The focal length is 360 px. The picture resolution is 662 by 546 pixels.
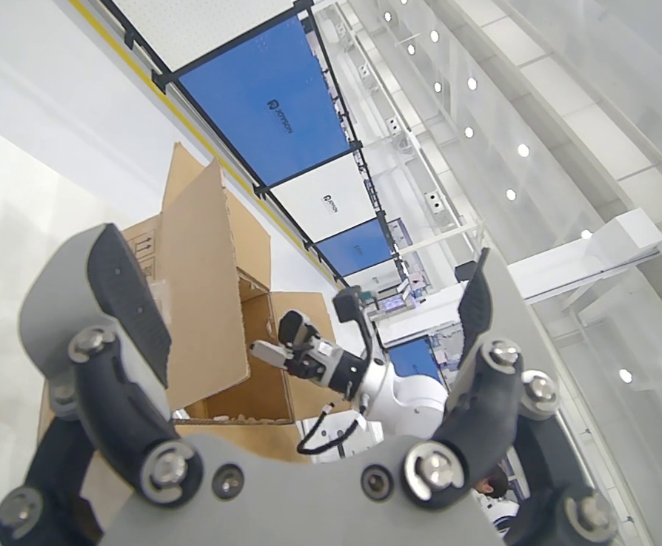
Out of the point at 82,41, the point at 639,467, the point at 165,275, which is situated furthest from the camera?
the point at 639,467

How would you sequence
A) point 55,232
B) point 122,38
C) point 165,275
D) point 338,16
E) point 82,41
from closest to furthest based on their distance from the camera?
point 165,275, point 55,232, point 82,41, point 122,38, point 338,16

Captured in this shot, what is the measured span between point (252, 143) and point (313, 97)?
2.195 feet

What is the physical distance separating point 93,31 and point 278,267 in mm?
2337

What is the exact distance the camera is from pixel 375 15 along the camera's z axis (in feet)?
23.771

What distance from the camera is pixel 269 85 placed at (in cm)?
249.1

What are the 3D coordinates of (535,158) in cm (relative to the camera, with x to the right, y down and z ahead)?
(342.9, -190.9, 594.2)

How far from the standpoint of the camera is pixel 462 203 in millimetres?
7134

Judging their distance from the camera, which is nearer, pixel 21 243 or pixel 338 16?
pixel 21 243

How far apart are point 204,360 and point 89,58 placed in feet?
6.909

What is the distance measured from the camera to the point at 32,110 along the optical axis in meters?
1.183

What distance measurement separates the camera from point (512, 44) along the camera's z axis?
5.314 meters

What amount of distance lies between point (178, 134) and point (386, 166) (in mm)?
5473

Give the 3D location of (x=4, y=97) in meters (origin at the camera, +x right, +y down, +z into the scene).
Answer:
(-1.178, -0.624, 1.080)

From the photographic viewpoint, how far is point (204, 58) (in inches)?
84.88

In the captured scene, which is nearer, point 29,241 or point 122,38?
point 29,241

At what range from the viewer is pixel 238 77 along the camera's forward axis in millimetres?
2360

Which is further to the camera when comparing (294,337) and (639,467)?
(639,467)

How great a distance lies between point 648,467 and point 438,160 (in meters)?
6.332

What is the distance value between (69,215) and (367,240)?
4.606 m

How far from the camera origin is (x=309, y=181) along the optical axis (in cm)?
361.4

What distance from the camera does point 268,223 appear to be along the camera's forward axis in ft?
11.924

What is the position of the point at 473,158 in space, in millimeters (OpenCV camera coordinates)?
(2874, -2301, 7130)
